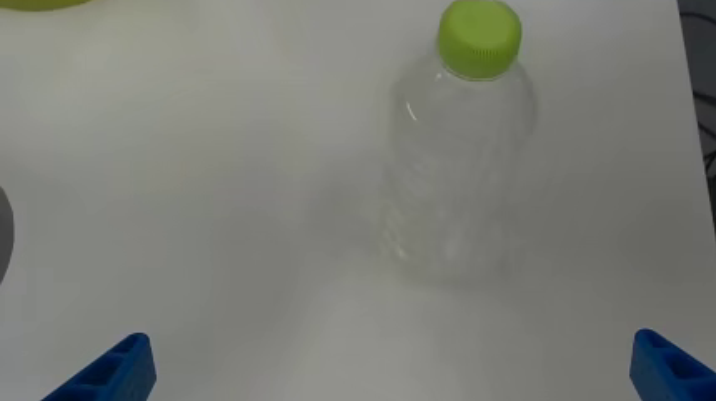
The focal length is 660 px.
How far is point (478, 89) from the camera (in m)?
0.251
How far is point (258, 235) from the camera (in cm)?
42.0
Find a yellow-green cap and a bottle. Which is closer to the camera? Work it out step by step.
Yellow-green cap: at (467, 37), depth: about 23.9 cm
Bottle: at (458, 130), depth: about 26.6 cm
Comparison: 23.9 < 26.6
Closer to the camera: yellow-green cap
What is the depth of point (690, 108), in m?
0.482
